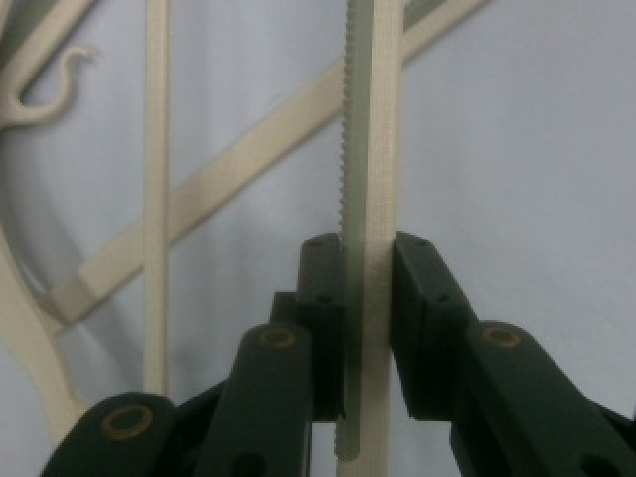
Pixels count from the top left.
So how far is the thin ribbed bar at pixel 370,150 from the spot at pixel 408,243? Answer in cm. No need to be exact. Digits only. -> 2
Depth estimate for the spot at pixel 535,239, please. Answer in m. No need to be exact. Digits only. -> 0.14
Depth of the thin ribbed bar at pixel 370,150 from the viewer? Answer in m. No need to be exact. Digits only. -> 0.09
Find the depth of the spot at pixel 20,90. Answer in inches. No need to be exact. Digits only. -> 5
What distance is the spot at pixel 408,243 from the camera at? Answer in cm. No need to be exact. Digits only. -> 9
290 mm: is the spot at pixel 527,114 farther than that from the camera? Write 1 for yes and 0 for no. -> 0
